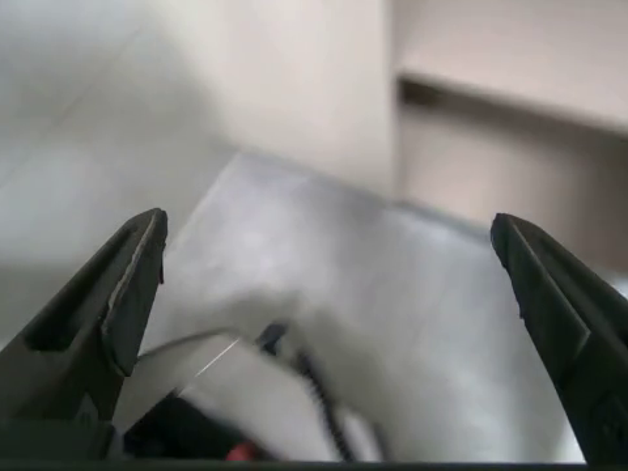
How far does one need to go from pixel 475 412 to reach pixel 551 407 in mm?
107

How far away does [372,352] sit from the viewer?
0.747 metres

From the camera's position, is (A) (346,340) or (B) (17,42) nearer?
(B) (17,42)

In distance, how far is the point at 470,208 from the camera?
693mm

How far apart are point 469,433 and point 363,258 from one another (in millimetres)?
337

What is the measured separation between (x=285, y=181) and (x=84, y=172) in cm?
38.7

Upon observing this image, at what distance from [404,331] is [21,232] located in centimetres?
64.7

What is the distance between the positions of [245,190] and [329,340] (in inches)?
14.77

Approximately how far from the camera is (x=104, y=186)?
2.397ft

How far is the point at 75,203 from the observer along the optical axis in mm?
705

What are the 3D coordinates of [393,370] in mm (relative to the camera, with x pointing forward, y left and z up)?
(725, -133, -228)

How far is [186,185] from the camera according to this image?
2.892 ft

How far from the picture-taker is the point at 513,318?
70.4 cm

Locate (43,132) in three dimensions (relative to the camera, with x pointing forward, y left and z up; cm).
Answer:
(60.6, 39.3, 15.0)

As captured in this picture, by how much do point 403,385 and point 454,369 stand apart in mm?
86

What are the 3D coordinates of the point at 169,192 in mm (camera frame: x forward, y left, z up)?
(856, 293, 86)

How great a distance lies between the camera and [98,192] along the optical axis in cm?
72.7

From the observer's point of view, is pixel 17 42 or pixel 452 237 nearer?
pixel 17 42

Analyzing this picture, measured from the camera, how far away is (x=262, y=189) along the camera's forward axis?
92.2cm

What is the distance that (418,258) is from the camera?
0.783 meters
